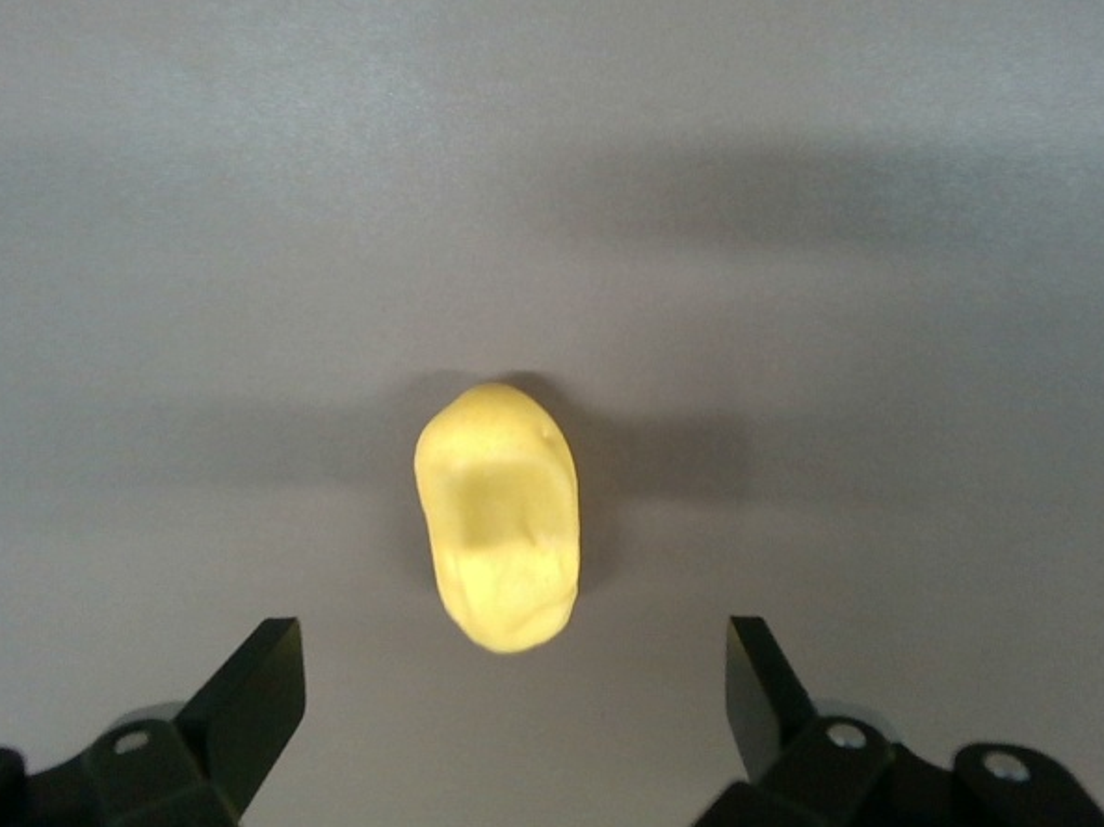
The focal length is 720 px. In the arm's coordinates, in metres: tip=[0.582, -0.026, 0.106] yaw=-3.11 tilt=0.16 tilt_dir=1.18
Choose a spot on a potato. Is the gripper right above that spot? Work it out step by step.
Potato: at (499, 517)
Spot straight below the gripper: (541, 544)
Error right in the picture ≈ -0.013 m
Error up in the picture ≈ 0.009 m
Picture right, in the arm's axes = (cos(yaw), sin(yaw)) = (cos(-3.11), sin(-3.11)) = (-1.000, -0.032)
Picture up, in the arm's axes = (-sin(yaw), cos(yaw)) = (0.032, -1.000)
Move = error right * picture right + error up * picture up = -0.013 * (-1.000, -0.032) + 0.009 * (0.032, -1.000) = (0.013, -0.009) m
New position = tip + move = (0.582, -0.026) + (0.013, -0.009) = (0.595, -0.035) m
Distance to move = sqrt(0.013^2 + (-0.009)^2) = 0.016 m
Lined up (within 0.02 m)? 0.016 < 0.02, so yes
